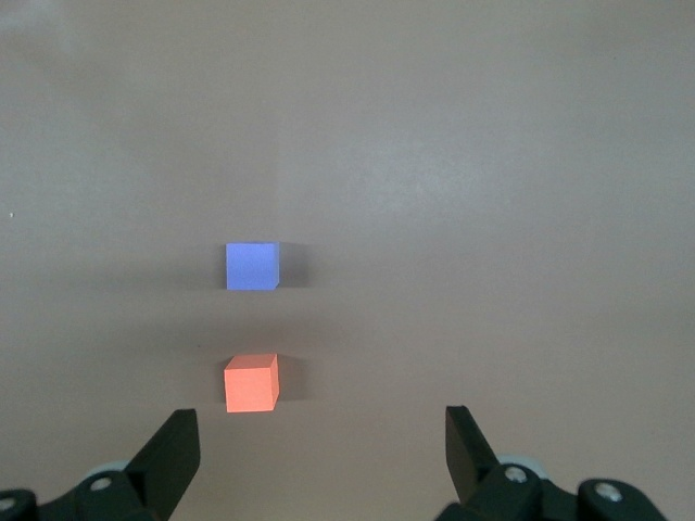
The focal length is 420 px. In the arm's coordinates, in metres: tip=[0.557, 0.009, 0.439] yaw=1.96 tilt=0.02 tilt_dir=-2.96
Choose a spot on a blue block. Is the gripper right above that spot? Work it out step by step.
Blue block: pixel (252, 261)
Spot straight below the gripper: (338, 274)
Error right in the image ≈ -0.108 m
Error up in the image ≈ 0.027 m
Image right, in the arm's axes = (cos(yaw), sin(yaw)) = (cos(1.96), sin(1.96)) = (-0.379, 0.925)
Image up, in the arm's axes = (-sin(yaw), cos(yaw)) = (-0.925, -0.379)
Move = error right × image right + error up × image up = -0.108 × (-0.379, 0.925) + 0.027 × (-0.925, -0.379) = (0.016, -0.110) m
Target = tip + move = (0.557, 0.009) + (0.016, -0.110) = (0.573, -0.101) m
Length of the move = √(0.016² + (-0.110)²) = 0.111 m
Lined up (within 0.02 m)? 0.111 ≥ 0.02, so no
